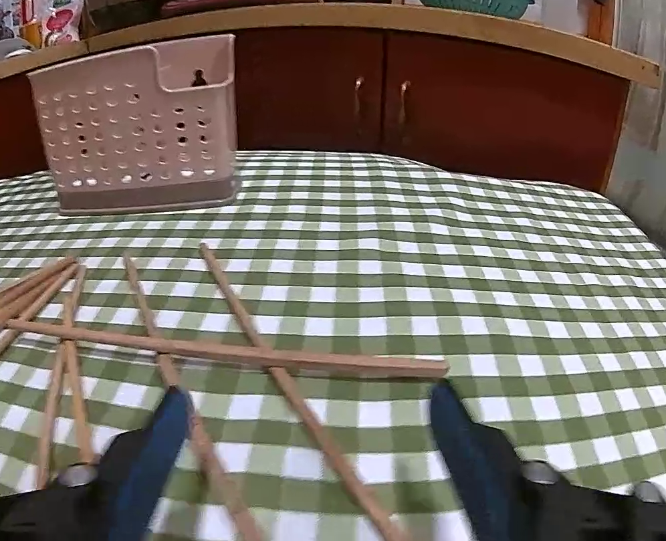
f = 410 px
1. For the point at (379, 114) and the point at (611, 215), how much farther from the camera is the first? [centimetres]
The distance from the camera to the point at (379, 114) exceeds that to the point at (611, 215) by 24.1 cm.
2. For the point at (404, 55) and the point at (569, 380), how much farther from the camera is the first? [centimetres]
The distance from the camera to the point at (404, 55) exceeds that to the point at (569, 380) by 35.9 cm.
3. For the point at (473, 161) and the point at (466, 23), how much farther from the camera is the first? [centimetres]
The distance from the camera to the point at (473, 161) exceeds that to the point at (466, 23) by 12.1 cm.
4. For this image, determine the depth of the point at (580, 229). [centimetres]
From the lens, the point at (580, 229) is about 34.1 cm away.
